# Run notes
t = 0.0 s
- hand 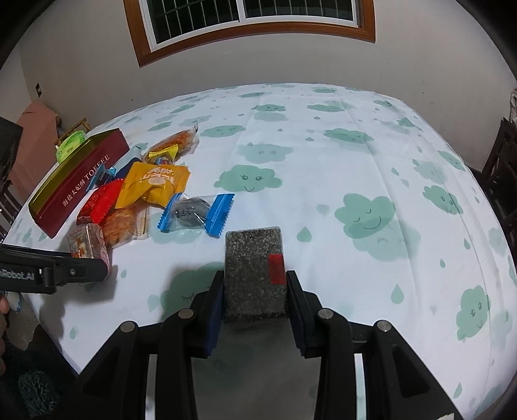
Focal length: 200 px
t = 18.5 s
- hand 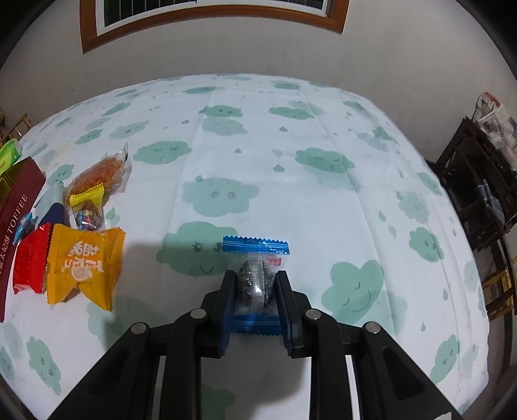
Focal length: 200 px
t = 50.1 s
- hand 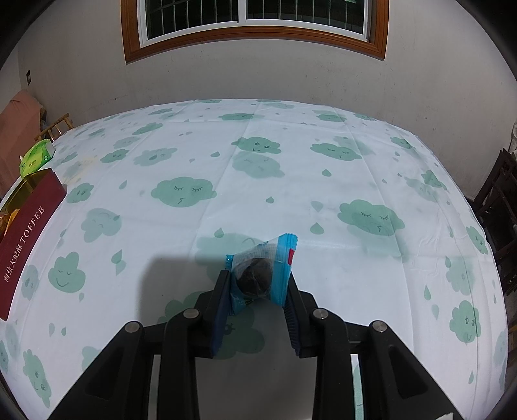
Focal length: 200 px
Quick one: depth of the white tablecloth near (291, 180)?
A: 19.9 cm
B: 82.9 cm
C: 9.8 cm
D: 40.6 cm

A: 19.9 cm

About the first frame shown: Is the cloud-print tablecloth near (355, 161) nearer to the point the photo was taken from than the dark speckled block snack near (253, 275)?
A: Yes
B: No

B: No

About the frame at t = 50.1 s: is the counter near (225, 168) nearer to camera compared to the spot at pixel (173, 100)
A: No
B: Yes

B: Yes

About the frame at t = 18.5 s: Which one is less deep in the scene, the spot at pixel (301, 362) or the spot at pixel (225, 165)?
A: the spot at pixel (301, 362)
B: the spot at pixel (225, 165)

A: the spot at pixel (301, 362)

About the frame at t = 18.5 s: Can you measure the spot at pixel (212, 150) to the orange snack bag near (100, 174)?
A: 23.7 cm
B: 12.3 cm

B: 12.3 cm

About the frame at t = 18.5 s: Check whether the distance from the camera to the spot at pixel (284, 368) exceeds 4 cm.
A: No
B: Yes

B: Yes

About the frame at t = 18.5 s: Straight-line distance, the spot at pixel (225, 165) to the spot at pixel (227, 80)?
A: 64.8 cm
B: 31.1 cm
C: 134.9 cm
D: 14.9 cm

B: 31.1 cm

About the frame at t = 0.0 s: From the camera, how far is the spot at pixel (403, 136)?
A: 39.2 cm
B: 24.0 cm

B: 24.0 cm

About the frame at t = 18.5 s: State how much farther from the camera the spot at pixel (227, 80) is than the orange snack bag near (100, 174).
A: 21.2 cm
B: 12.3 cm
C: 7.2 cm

A: 21.2 cm

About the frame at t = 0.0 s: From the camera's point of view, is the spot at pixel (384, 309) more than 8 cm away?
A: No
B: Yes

B: Yes

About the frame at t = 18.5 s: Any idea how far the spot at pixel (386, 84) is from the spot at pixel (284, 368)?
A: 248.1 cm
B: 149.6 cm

B: 149.6 cm

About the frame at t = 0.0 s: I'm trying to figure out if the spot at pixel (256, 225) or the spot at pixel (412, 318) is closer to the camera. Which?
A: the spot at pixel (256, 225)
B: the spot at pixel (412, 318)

B: the spot at pixel (412, 318)

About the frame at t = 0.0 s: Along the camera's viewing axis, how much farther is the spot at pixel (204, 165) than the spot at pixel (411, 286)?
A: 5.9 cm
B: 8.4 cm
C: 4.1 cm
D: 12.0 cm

D: 12.0 cm

